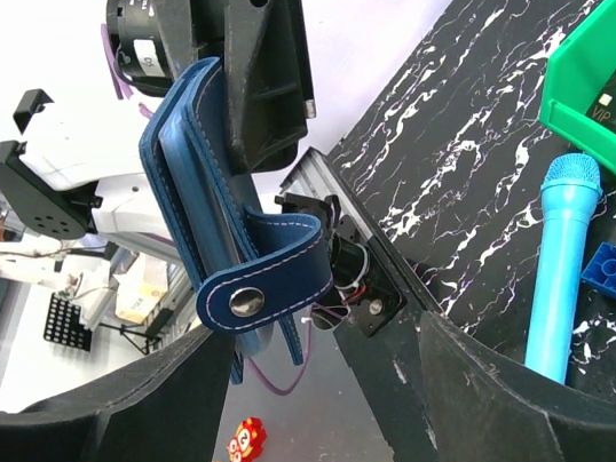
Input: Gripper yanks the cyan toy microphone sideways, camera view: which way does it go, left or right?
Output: Left.
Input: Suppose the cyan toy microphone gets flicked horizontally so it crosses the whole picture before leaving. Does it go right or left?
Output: Left.
